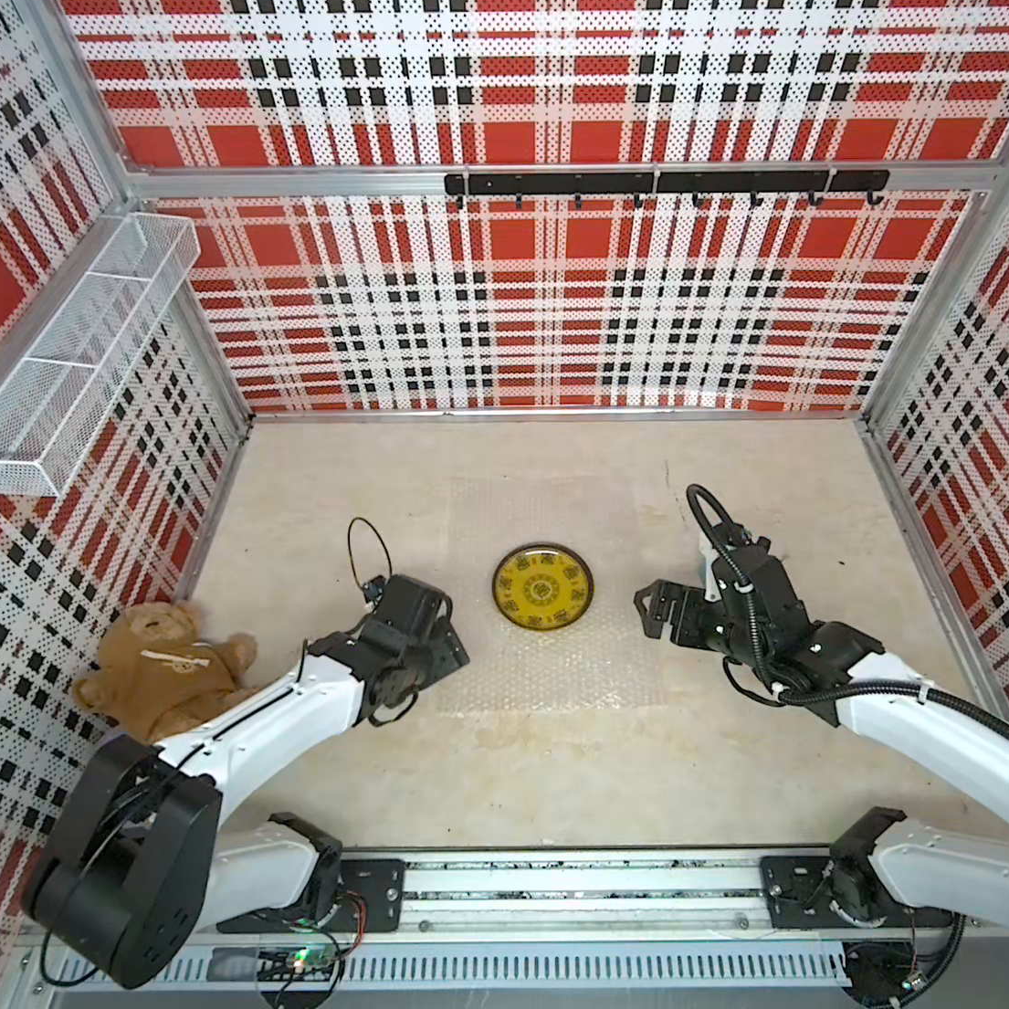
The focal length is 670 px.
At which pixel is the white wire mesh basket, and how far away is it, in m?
(22, 442), 0.691 m
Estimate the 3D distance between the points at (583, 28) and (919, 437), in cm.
84.3
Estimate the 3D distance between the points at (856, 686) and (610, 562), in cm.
51.6
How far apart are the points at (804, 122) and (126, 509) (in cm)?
106.2
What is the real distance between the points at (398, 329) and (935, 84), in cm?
83.5
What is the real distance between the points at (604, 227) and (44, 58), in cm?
71.7
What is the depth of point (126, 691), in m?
0.802
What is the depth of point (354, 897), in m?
0.747
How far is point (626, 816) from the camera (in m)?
0.817
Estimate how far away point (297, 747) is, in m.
0.542
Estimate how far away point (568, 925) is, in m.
0.739
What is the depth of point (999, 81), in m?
0.839
